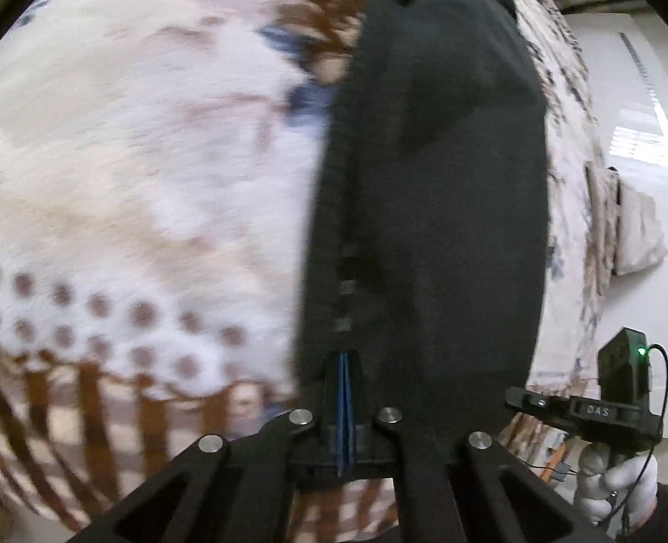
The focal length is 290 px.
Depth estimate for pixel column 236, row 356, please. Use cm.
11.2
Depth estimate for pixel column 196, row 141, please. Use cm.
10.1
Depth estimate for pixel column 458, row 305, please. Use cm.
18.3
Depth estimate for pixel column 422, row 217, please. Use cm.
16.7
